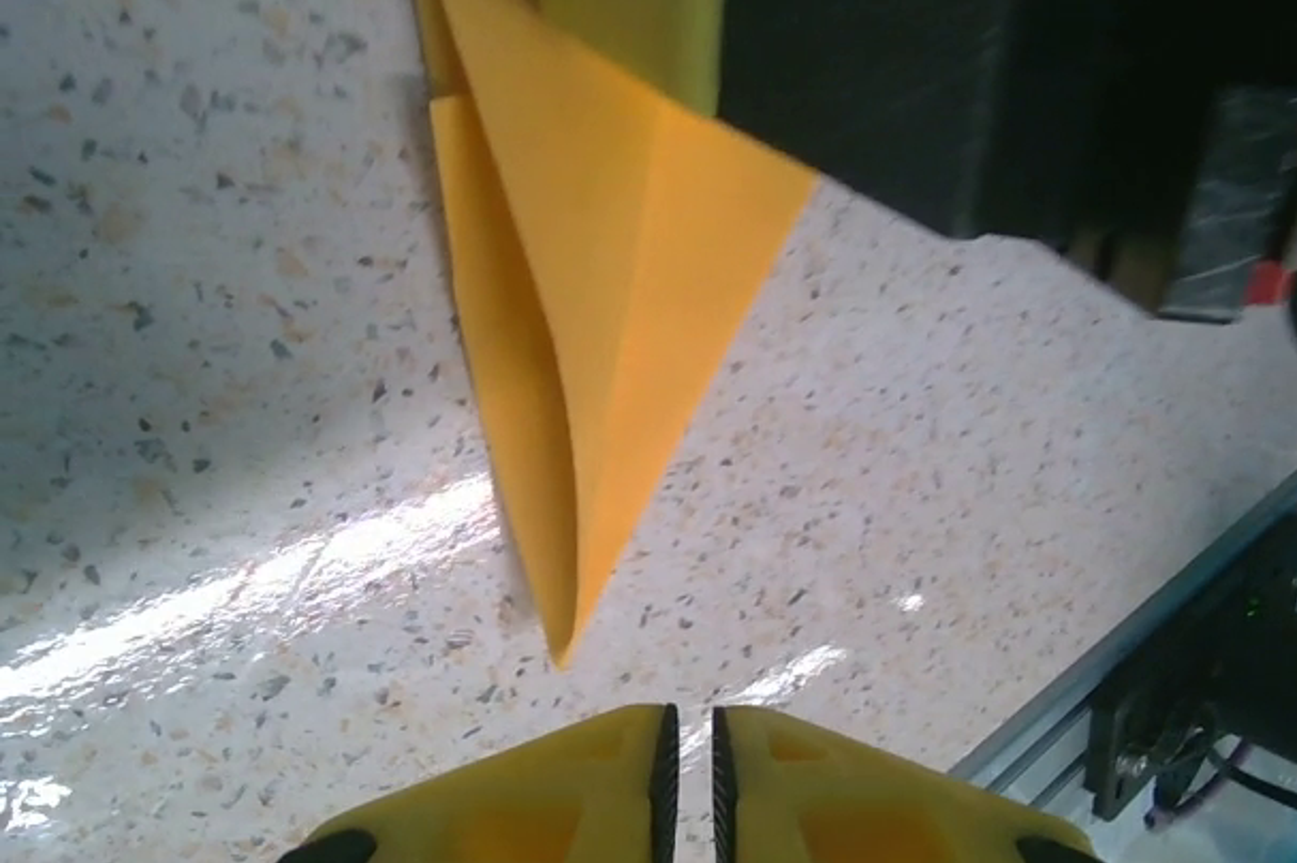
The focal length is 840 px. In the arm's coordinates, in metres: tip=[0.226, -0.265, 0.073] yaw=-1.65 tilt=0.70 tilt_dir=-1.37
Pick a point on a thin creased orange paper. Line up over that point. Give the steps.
Thin creased orange paper: pixel (620, 225)
Going straight down, the gripper lands at: (456, 553)
Error right in the image ~ 0.032 m
Error up in the image ~ 0.054 m
Image right, in the arm's axes = (cos(yaw), sin(yaw)) = (cos(-1.65), sin(-1.65)) = (-0.079, -0.997)
Image up, in the arm's axes = (-sin(yaw), cos(yaw)) = (0.997, -0.079)
Move = error right * image right + error up * image up = 0.032 * (-0.079, -0.997) + 0.054 * (0.997, -0.079) = (0.051, -0.036) m
Goal = tip + move = (0.226, -0.265) + (0.051, -0.036) = (0.277, -0.301) m
Distance to move = sqrt(0.051**2 + (-0.036)**2) = 0.062 m
Lined up already (within 0.02 m)? 0.062 >= 0.02, so no
